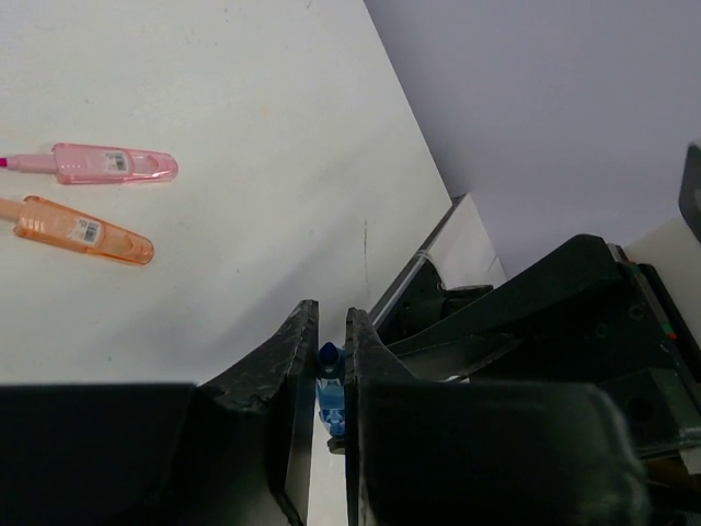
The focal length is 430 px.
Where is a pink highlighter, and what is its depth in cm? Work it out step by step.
Location: (77, 163)
Endpoints: (88, 146), (88, 182)
Size in pixels = 182 - 146 = 36 px
Actual size ~ 2.5 cm
Distance = focal length * actual size / size in pixels = 430 * 2.5 / 36 = 29.9 cm
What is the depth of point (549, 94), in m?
0.574
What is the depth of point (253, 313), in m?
0.384
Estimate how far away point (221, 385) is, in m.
0.079
